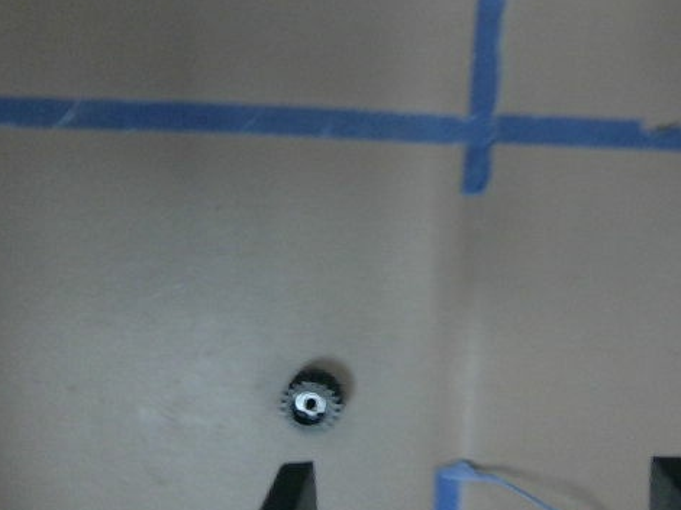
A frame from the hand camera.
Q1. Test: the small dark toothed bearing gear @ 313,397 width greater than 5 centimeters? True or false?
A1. False

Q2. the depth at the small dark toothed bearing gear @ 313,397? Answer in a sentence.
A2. The scene depth at the small dark toothed bearing gear @ 313,397 is 25 centimeters.

